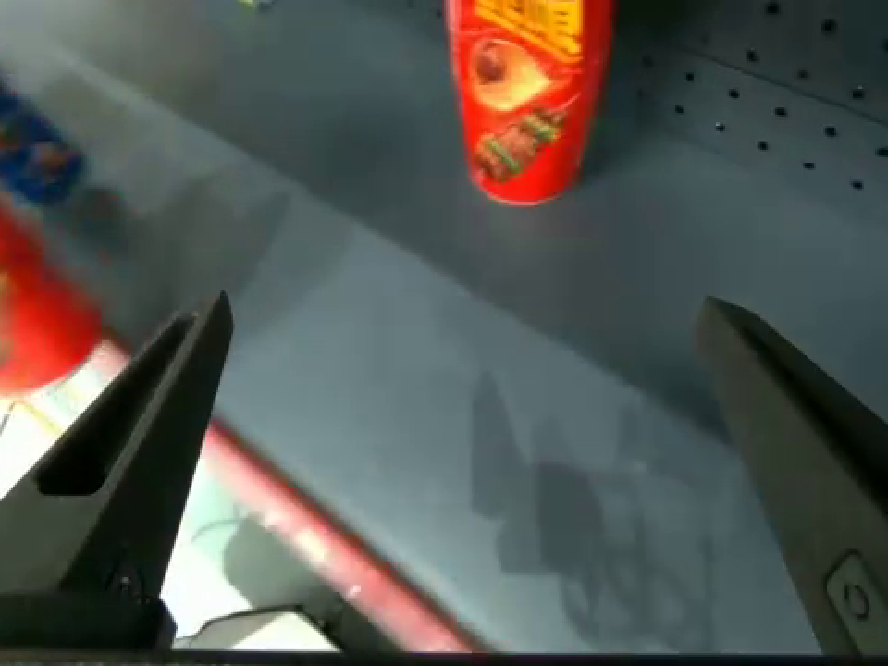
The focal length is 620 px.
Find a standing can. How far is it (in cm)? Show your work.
Pixel: (530, 93)
Endpoints: (459, 102), (598, 102)
Span in pixels = 598 - 459 = 139 px
Physical span: about 6.7 cm
Depth = focal length * physical span / span in pixels = 620 * 6.7 / 139 = 29.9 cm
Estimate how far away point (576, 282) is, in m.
0.34
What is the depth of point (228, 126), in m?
0.42
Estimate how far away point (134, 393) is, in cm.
9.3
